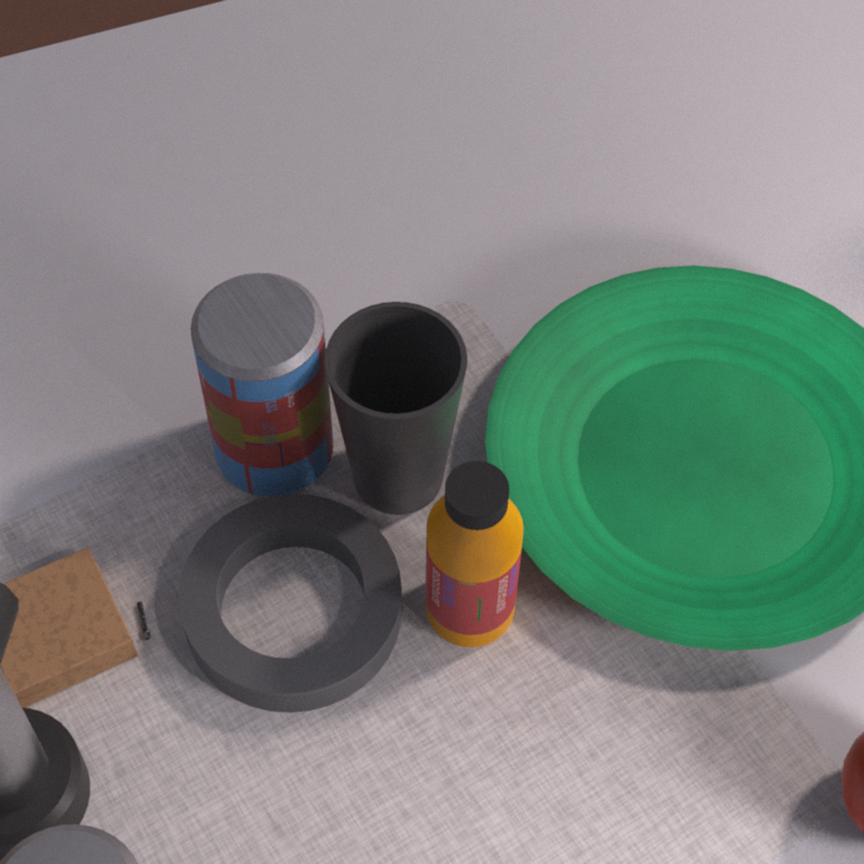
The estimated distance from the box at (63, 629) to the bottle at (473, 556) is 21.9cm.
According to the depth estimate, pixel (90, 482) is 90.2cm from the camera.
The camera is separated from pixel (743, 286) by 95.0cm.
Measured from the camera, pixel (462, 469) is 76.4cm away.
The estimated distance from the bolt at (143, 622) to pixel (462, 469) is 20.4cm.
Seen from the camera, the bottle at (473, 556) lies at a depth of 77.4cm.
